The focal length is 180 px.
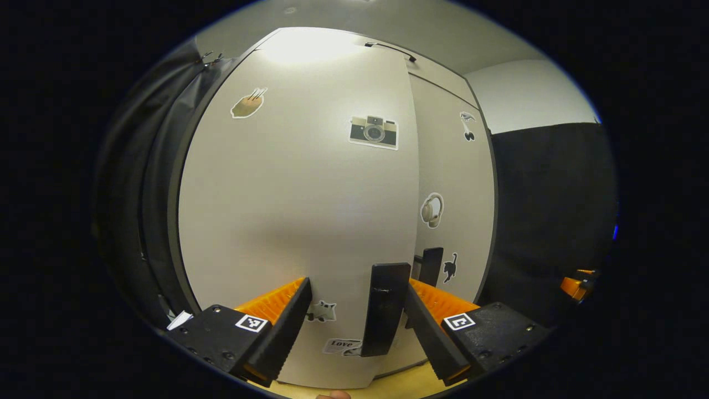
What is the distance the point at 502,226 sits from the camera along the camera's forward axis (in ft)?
2.286

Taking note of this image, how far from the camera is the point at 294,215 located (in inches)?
5.32

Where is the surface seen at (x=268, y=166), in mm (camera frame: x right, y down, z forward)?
(-72, -34, 133)

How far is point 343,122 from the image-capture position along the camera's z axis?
14.5 cm

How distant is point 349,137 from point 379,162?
0.121 ft

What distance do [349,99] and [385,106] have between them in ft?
0.120

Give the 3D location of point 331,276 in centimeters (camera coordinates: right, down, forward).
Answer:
(-1.9, 7.2, 13.7)

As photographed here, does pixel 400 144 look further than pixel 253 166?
Yes

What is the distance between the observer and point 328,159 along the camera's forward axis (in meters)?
0.141

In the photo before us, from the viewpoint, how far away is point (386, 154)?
5.91 inches

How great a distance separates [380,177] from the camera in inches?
5.82

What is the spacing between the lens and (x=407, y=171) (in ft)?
0.500

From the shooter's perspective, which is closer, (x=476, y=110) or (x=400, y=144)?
(x=400, y=144)

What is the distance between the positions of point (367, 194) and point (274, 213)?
3.09 inches

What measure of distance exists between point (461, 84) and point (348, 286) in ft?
1.715

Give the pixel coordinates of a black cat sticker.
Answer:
(450, 267)

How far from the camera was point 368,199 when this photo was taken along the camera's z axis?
0.145 meters
